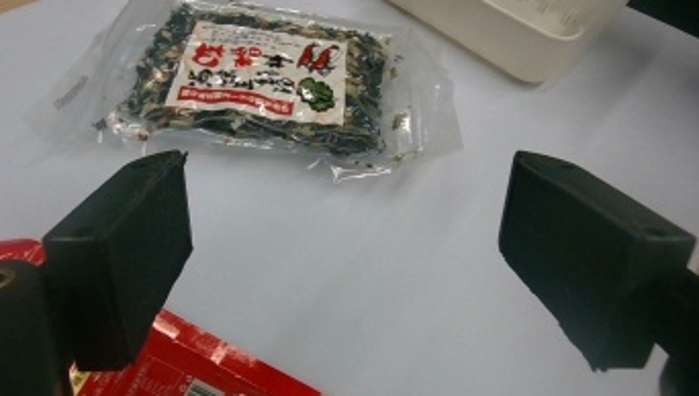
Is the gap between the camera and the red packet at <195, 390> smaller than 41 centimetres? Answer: Yes
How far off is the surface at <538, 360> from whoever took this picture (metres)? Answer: Around 0.244 metres
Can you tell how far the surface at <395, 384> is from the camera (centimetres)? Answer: Around 22.1 centimetres
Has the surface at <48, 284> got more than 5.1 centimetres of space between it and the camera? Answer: Yes
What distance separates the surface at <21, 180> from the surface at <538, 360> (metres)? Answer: Around 0.309 metres
